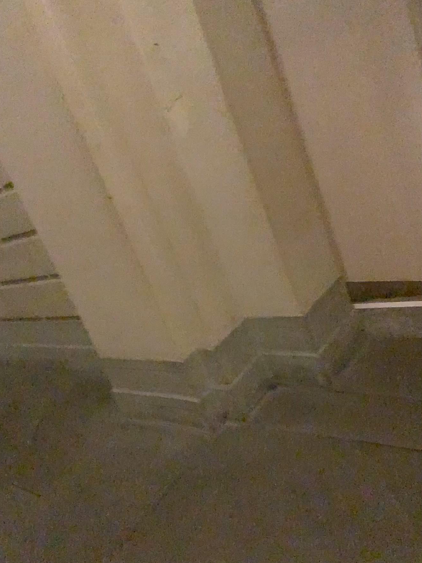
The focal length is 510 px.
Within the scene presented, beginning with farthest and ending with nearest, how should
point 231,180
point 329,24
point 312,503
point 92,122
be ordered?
point 329,24 > point 231,180 > point 92,122 > point 312,503

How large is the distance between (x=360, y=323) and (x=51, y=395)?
6.14 ft

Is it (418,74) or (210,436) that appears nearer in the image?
(210,436)

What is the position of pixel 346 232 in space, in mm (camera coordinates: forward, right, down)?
(3029, 810, -292)

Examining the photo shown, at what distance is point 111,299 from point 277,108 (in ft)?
3.34

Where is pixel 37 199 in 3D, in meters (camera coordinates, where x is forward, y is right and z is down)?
(2.12, -0.72, -0.34)

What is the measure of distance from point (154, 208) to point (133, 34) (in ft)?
2.04

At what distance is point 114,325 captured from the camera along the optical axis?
7.25ft

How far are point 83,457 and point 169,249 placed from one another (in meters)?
1.08

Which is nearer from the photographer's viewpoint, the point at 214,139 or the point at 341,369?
the point at 214,139

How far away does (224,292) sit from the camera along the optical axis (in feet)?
6.94

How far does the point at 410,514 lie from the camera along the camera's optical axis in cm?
139

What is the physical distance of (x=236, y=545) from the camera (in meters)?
1.52

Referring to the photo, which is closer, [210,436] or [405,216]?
[210,436]

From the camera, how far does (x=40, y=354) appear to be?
357 centimetres

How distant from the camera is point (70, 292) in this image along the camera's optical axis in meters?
2.32

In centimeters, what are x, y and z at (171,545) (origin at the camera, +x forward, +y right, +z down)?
(161, -12, 83)

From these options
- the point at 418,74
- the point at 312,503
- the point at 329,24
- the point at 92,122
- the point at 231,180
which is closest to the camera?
the point at 312,503

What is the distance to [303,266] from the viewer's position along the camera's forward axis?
2.02 metres

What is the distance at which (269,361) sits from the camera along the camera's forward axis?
217 centimetres

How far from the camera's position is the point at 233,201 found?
193 cm

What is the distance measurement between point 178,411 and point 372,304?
1087 mm

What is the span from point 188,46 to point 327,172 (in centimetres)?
140
